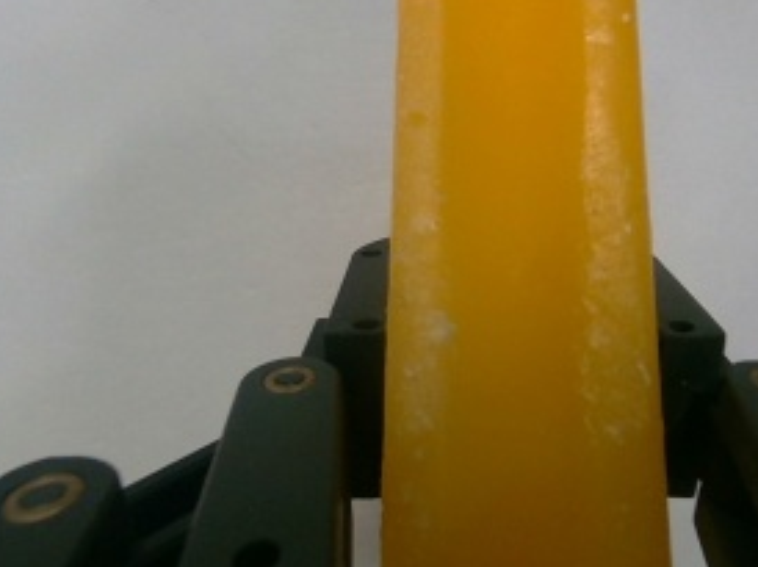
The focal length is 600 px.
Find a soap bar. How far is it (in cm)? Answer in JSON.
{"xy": [527, 551], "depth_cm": 6.7}
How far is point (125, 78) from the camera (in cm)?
15.5
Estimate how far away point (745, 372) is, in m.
0.078
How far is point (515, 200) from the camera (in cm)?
7.7
